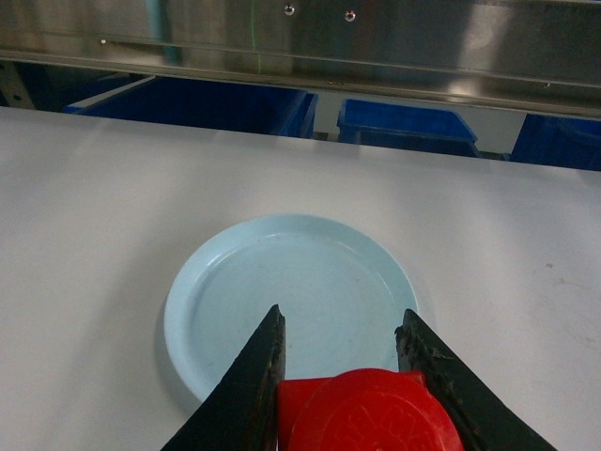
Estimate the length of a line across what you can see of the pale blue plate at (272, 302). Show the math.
True size ≈ 18.6 cm
Edges: (164, 319), (408, 281)
Apparent size = √((408 - 164)² + (319 - 281)²) = 247 px
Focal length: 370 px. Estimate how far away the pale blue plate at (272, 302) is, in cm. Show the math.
Distance from the camera = focal length × true size / apparent size = 370 × 18.6 / 247 = 27.9 cm
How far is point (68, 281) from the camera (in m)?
0.303
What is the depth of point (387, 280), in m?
0.309
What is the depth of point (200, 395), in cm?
22.7
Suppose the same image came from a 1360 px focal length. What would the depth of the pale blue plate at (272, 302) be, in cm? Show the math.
Distance from the camera = focal length × true size / apparent size = 1360 × 18.6 / 247 = 102.4 cm
